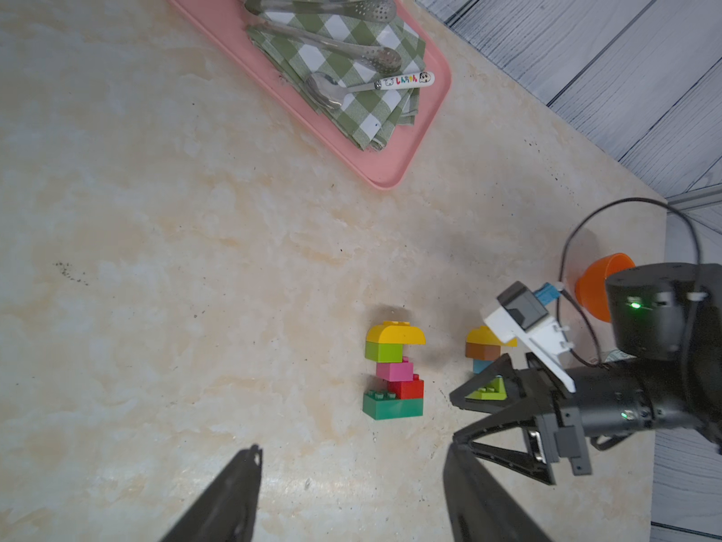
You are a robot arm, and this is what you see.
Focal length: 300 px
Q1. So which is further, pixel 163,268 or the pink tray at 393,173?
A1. The pink tray at 393,173.

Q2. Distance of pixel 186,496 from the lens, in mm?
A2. About 258 mm.

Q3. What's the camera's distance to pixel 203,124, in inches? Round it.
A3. About 12 in.

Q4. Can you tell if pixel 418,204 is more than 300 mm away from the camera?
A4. Yes.

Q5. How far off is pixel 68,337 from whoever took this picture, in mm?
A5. About 233 mm.

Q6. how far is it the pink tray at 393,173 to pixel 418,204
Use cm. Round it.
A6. About 5 cm.

